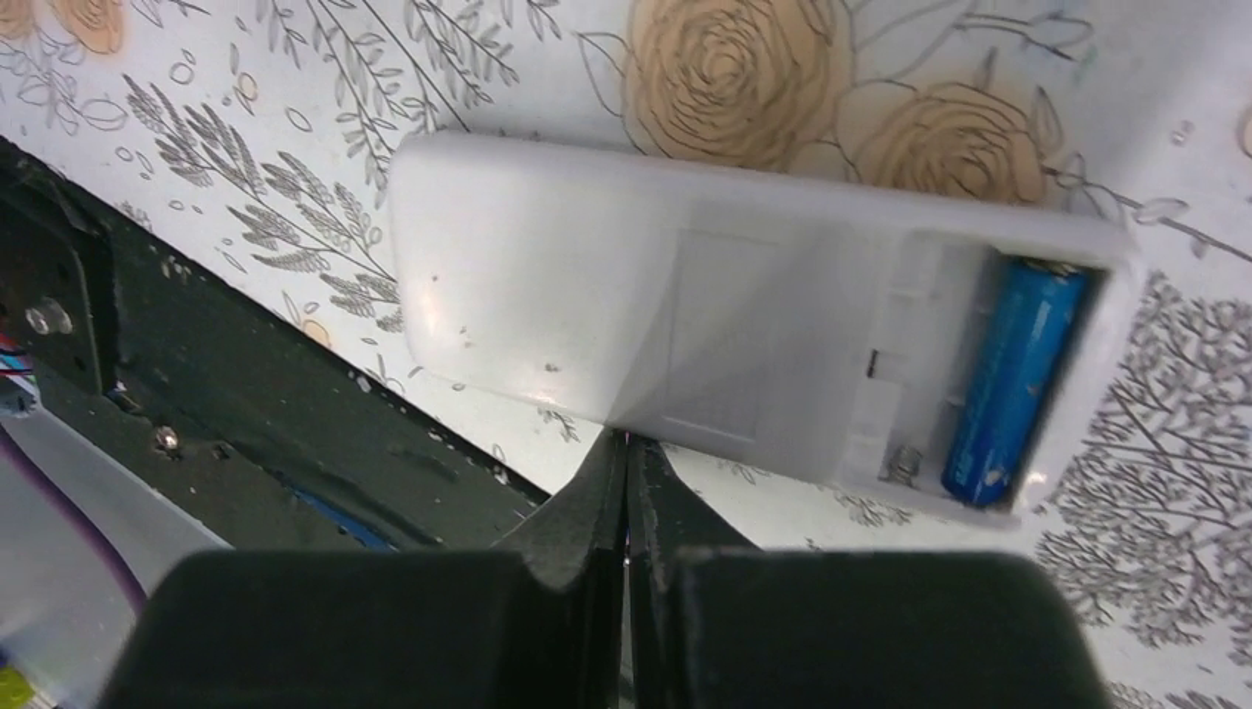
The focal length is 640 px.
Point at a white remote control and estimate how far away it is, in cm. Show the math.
Location: (650, 303)
Opposite edges: (400, 284), (1110, 381)
Size in the image = √((1110 − 400)² + (381 − 284)²) = 717 px
True size ≈ 13.0 cm
Distance = focal length × true size ÷ size in the image = 640 × 13.0 ÷ 717 = 11.6 cm
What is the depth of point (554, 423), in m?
0.16
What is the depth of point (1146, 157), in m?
0.09
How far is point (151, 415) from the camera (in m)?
0.24
